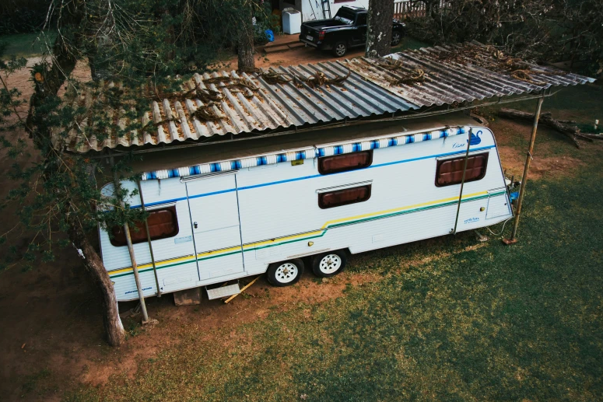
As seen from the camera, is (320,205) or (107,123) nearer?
(107,123)

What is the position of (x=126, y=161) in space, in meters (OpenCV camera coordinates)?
(-2.30, -0.52, 6.68)

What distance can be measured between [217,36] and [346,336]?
766 cm

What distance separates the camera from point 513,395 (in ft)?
21.2

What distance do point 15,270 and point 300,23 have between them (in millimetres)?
16296

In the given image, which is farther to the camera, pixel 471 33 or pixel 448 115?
pixel 471 33

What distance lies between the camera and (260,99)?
8.23 metres

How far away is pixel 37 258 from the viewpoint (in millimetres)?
9321

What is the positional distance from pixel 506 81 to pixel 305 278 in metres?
4.77

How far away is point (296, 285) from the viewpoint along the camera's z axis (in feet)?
27.7

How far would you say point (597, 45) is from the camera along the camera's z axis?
51.1 ft

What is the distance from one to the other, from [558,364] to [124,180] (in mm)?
6301

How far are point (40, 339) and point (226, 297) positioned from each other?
2721mm

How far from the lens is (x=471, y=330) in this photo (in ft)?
24.4

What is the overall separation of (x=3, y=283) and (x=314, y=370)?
550 cm

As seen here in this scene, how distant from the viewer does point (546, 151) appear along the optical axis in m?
12.6

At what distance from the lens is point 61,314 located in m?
7.78

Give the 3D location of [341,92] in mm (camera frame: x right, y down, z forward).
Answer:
(663, -1819, 8499)

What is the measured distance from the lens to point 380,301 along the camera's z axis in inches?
315

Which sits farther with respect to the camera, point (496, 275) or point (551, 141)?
point (551, 141)

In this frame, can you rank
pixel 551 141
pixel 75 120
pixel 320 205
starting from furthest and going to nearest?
pixel 551 141
pixel 320 205
pixel 75 120

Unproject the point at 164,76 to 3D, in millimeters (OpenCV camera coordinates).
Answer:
(-2124, -1931, 7893)

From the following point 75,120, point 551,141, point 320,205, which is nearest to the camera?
point 75,120
